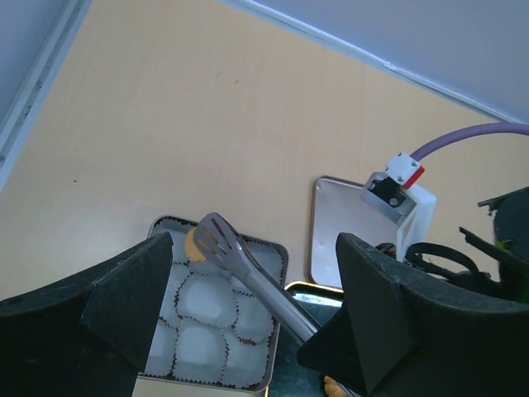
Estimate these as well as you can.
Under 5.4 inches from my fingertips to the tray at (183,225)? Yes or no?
No.
